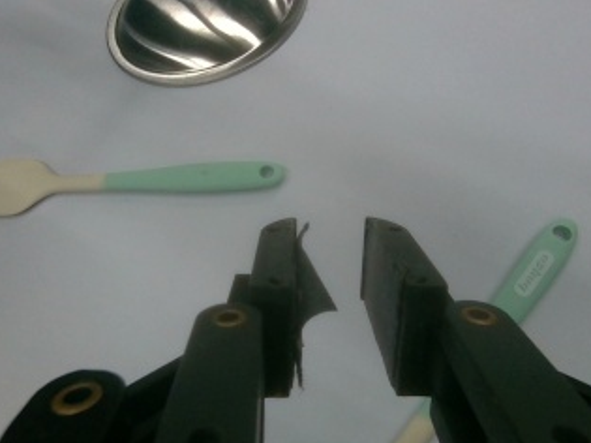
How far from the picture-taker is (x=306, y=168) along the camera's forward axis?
0.231 meters

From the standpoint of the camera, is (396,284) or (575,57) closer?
(396,284)

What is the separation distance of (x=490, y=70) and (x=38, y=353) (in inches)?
11.75

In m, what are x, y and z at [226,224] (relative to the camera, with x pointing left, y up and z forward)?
(0.038, -0.002, 0.226)

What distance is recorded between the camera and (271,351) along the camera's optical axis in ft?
0.251

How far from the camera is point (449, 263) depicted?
197mm

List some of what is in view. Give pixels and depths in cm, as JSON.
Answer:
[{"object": "brush handle", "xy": [537, 265], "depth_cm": 18.5}]

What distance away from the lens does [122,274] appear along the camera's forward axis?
224mm

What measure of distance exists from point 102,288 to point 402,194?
171 mm

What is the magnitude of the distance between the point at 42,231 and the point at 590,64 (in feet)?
1.091

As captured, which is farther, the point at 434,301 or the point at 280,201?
the point at 280,201

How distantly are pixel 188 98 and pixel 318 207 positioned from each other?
11.7 cm

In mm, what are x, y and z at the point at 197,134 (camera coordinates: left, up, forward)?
(60, 54, 252)

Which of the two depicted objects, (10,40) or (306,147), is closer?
(306,147)

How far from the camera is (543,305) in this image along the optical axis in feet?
0.600

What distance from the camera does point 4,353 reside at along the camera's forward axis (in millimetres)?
219

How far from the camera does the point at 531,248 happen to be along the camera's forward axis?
0.190 meters

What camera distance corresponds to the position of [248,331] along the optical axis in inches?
2.65
